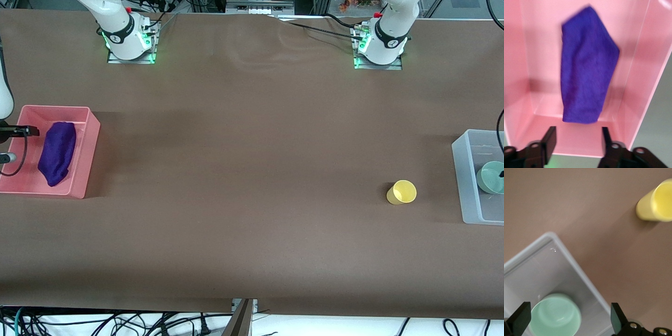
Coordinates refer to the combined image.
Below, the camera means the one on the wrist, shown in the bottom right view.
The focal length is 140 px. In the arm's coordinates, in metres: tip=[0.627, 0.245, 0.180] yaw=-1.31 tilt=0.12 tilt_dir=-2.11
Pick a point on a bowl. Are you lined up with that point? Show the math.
Bowl: at (556, 317)
Going straight down, the gripper lands at: (570, 265)
Gap right in the image ≈ -0.041 m
Gap up in the image ≈ -0.139 m
Image right, in the arm's axes = (cos(yaw), sin(yaw)) = (cos(-1.31), sin(-1.31)) = (0.258, -0.966)
Image up, in the arm's axes = (-sin(yaw), cos(yaw)) = (0.966, 0.258)
Move = gap right × image right + gap up × image up = -0.041 × (0.258, -0.966) + (-0.139) × (0.966, 0.258) = (-0.145, 0.004) m
Goal = tip + move = (0.627, 0.245) + (-0.145, 0.004) = (0.482, 0.249) m
Length of the move = √((-0.145)² + 0.004²) = 0.145 m
Lined up (within 0.02 m)? 0.145 ≥ 0.02, so no
